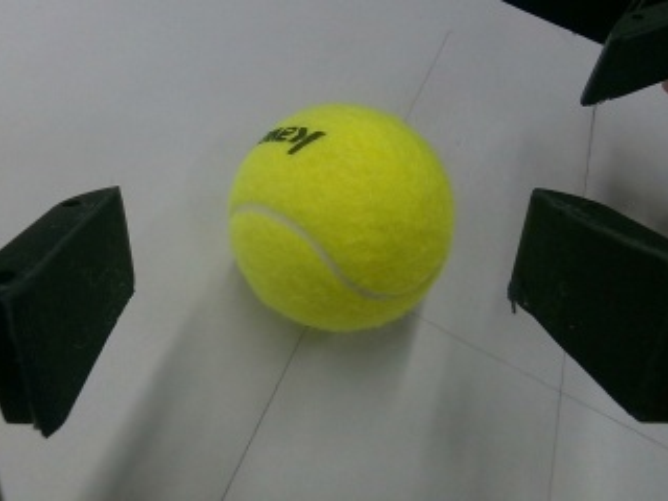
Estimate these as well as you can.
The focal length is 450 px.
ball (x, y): column 341, row 218
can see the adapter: No.
